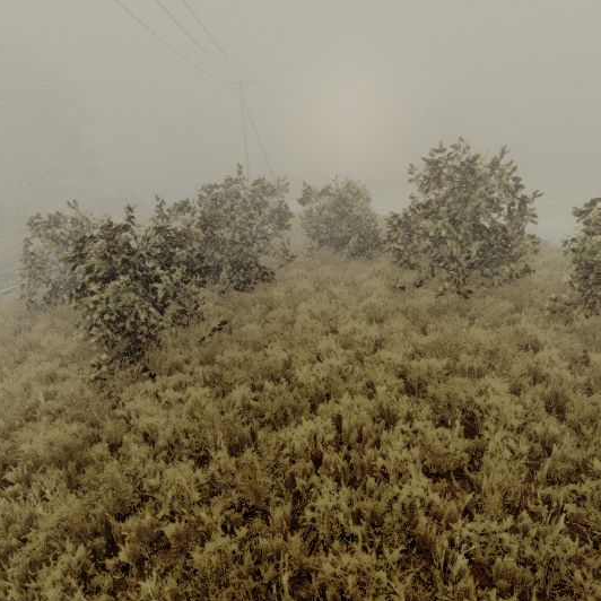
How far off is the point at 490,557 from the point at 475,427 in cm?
194

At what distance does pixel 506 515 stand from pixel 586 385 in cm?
300

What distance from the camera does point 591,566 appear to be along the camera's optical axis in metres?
2.77

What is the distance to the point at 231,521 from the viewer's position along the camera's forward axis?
4.03m

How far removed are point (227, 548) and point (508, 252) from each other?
911 cm

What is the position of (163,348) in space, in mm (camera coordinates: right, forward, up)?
(-3046, 8307, -1071)

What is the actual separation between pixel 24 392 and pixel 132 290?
241 cm

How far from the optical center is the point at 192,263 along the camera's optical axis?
812 cm

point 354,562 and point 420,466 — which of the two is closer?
point 354,562

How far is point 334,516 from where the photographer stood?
3.50 meters

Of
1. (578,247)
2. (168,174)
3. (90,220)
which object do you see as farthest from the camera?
(168,174)

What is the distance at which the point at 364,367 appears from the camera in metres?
6.67

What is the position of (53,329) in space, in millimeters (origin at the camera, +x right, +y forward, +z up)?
(-6362, 9776, -741)

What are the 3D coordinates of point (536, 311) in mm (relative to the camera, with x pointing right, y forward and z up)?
(5123, 7553, -231)

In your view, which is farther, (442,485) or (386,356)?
(386,356)

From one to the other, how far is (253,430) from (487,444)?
127 inches

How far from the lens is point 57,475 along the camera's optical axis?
4773mm

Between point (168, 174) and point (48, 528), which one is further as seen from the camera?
point (168, 174)

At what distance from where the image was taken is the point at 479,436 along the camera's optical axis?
4.82 metres

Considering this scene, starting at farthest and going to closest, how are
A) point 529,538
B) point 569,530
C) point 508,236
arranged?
1. point 508,236
2. point 569,530
3. point 529,538
